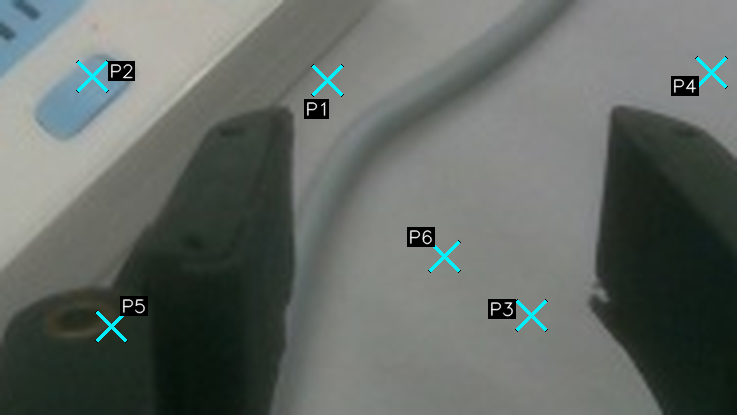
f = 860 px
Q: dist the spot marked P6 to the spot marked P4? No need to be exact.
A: 0.07 m
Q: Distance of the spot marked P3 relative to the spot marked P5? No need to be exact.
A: 0.11 m
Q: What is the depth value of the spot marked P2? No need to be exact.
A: 0.16 m
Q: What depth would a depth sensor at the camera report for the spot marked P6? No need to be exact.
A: 0.17 m
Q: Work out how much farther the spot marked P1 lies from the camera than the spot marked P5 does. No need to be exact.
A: 0.12 m
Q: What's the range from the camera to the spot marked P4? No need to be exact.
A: 0.18 m
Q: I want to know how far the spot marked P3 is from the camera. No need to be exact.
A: 0.17 m
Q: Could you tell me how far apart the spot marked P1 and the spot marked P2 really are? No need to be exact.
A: 0.05 m
